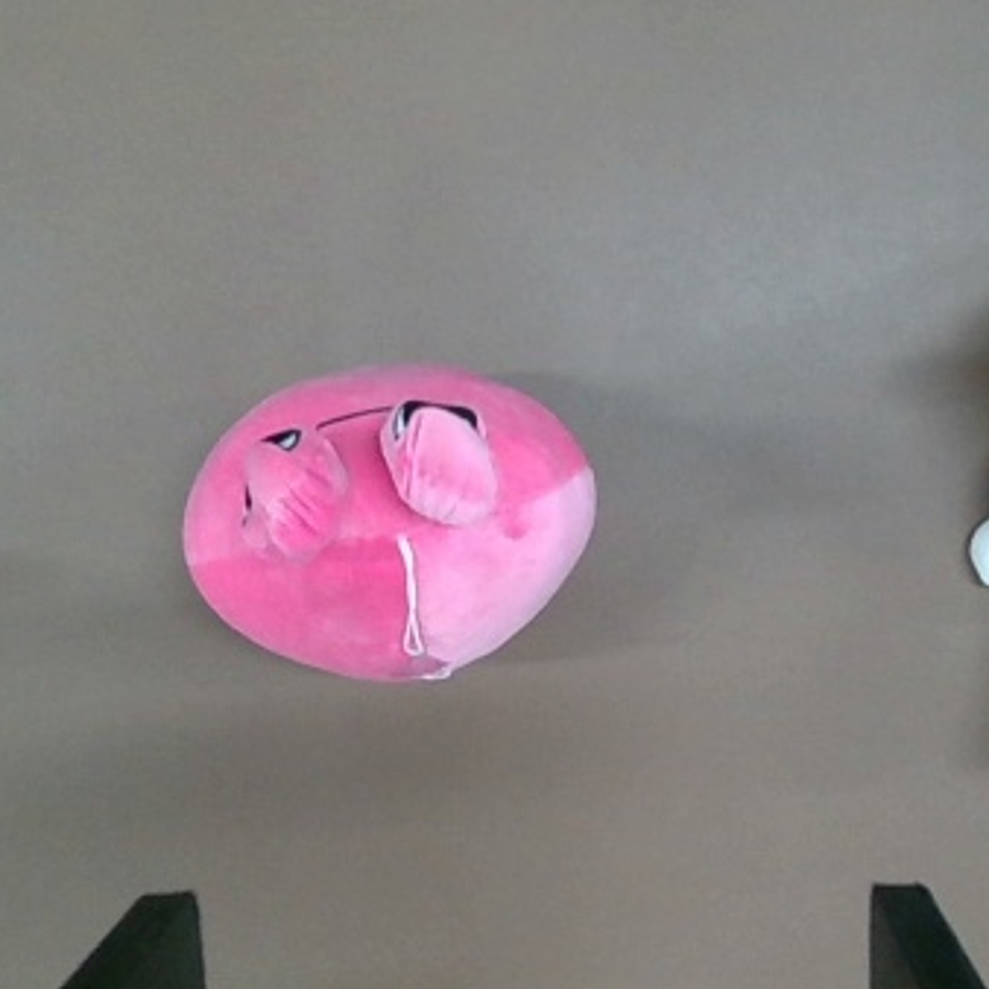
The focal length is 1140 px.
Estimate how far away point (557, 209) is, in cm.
60.1
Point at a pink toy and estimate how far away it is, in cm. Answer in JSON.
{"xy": [402, 516], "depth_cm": 45.3}
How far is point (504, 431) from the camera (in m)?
0.486
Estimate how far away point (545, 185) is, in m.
0.599
